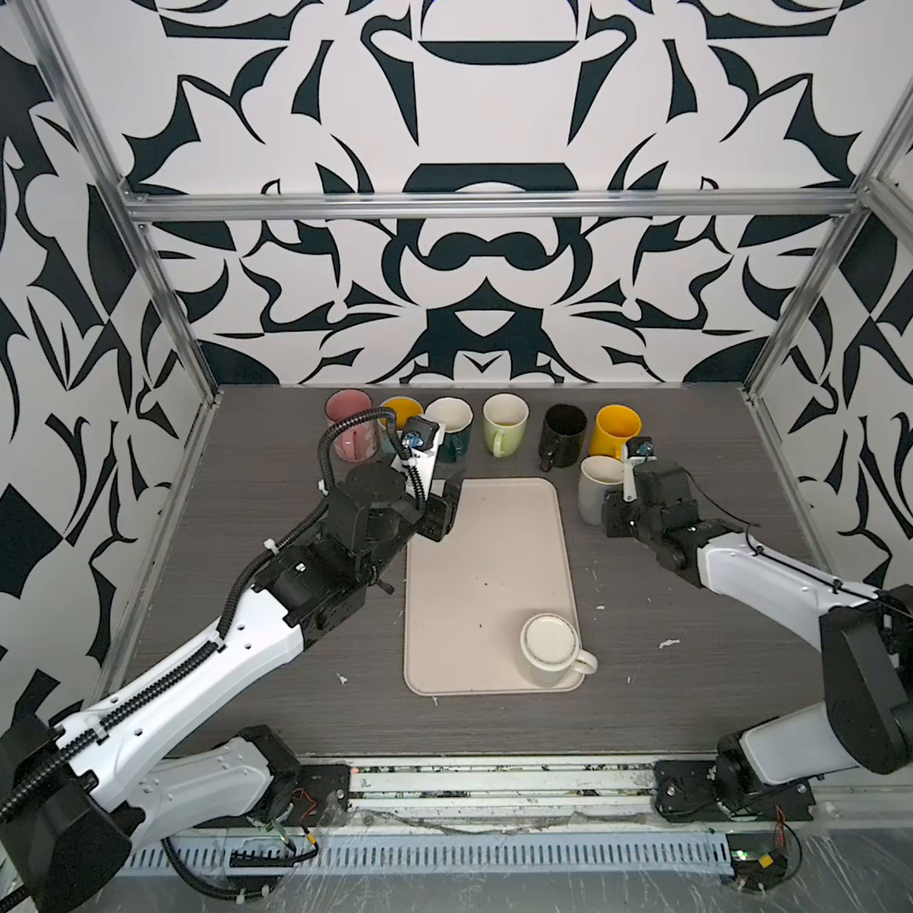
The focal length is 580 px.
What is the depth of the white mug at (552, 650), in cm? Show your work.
Real span ~ 9.3 cm
Edges: (524, 668), (579, 631)
Apparent span = sqrt((579 - 524)**2 + (668 - 631)**2) = 66 px
Distance = focal length * real span / apparent span = 580 * 9.3 / 66 = 81.7 cm
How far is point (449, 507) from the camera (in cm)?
64.0
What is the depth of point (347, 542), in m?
0.530
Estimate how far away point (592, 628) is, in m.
0.894
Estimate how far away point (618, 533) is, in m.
0.846
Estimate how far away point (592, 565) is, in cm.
97.7
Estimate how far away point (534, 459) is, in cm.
111.3
